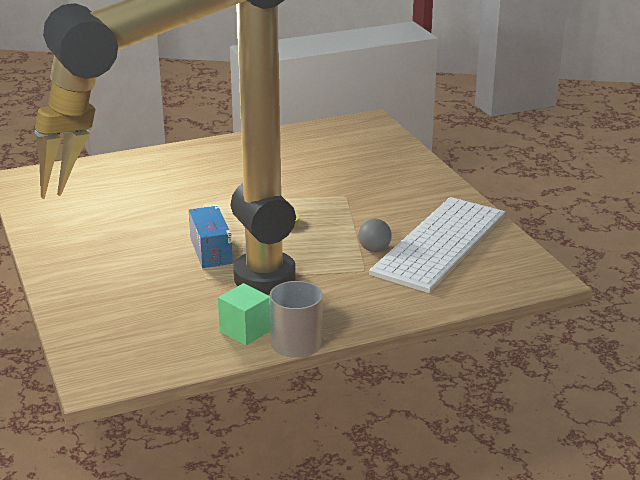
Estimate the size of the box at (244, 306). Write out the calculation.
Actual span ~ 10.8 cm
Edge pixels: (244, 284), (244, 344)
Span in the image = 344 - 284 = 60 px
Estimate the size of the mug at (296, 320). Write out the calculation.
Actual span ~ 13.3 cm
Edge pixels: (296, 281), (296, 357)
Span in the image = 357 - 281 = 76 px
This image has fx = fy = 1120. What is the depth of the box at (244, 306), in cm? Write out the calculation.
Depth = focal length * actual span / span in the image = 1120 * 10.8 / 60 = 201.6 cm
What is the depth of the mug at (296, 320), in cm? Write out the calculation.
Depth = focal length * actual span / span in the image = 1120 * 13.3 / 76 = 196.0 cm
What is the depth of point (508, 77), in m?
4.33
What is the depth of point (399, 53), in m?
3.46
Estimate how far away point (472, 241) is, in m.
2.24
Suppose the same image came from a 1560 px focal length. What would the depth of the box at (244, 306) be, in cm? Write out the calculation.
Depth = focal length * actual span / span in the image = 1560 * 10.8 / 60 = 280.8 cm
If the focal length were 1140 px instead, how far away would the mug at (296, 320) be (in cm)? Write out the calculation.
Depth = focal length * actual span / span in the image = 1140 * 13.3 / 76 = 199.5 cm
